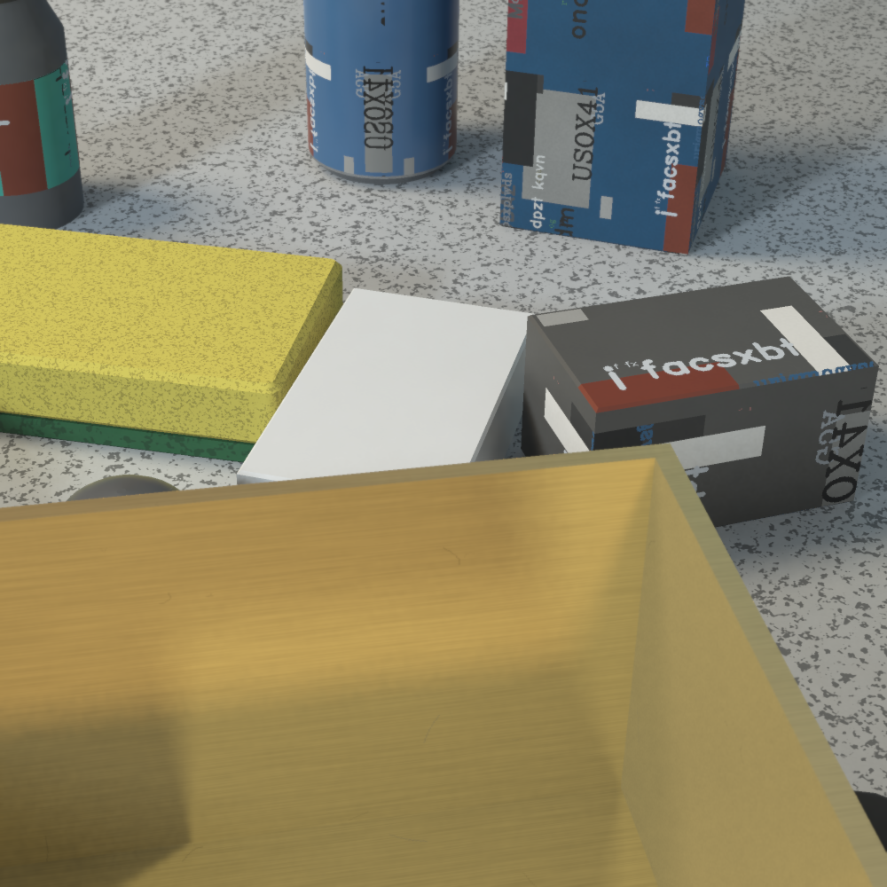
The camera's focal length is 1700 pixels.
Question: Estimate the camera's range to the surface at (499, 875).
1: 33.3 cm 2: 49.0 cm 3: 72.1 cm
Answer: 1

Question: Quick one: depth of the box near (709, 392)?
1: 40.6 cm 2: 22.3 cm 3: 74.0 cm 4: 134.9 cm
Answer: 1

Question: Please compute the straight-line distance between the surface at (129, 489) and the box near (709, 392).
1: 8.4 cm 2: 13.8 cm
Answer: 2

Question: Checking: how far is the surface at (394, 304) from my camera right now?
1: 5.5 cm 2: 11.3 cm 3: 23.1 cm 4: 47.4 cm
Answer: 4

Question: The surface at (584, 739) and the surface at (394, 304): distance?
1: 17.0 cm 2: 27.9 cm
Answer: 1

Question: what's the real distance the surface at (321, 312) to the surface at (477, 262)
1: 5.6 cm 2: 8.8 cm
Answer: 2

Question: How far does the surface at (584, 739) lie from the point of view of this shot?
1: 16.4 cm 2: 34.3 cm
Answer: 2

